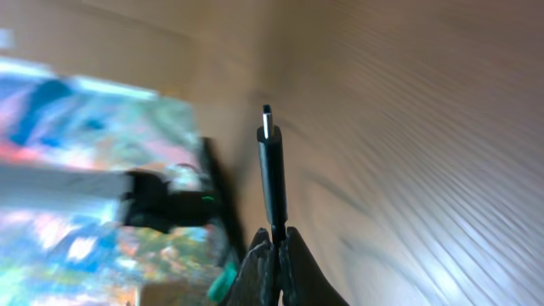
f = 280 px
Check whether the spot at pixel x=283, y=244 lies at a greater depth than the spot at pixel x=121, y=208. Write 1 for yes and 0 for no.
0
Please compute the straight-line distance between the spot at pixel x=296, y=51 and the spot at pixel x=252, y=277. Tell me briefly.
About 32.6 centimeters, straight-line.
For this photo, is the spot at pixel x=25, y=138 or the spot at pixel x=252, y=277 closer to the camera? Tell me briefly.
The spot at pixel x=252, y=277 is the nearer one.
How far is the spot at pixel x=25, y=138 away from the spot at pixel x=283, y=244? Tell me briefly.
Best guess: 108.1 centimeters.
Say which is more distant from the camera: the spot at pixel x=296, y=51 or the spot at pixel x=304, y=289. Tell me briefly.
I'd go with the spot at pixel x=296, y=51.
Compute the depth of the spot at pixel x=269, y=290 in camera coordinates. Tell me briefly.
6.2 centimeters from the camera.
